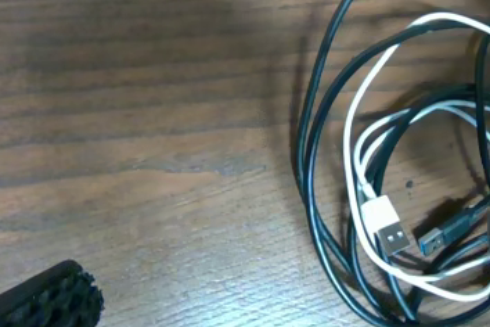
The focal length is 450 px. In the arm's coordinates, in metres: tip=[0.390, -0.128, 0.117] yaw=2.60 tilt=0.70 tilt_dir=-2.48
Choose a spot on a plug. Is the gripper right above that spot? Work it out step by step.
Plug: at (379, 212)
Going straight down, the gripper lands at: (233, 249)
Gap right in the picture: about 0.071 m
Gap up in the picture: about 0.018 m
Picture right, in the arm's axes = (cos(yaw), sin(yaw)) = (cos(2.60), sin(2.60)) = (-0.857, 0.516)
Picture up, in the arm's axes = (-sin(yaw), cos(yaw)) = (-0.516, -0.857)
Move = gap right * picture right + gap up * picture up = 0.071 * (-0.857, 0.516) + 0.018 * (-0.516, -0.857) = (-0.070, 0.021) m
Goal = tip + move = (0.390, -0.128) + (-0.070, 0.021) = (0.320, -0.107) m
Length of the move = sqrt((-0.070)^2 + 0.021^2) = 0.073 m
Lined up (within 0.02 m)? 0.073 >= 0.02, so no
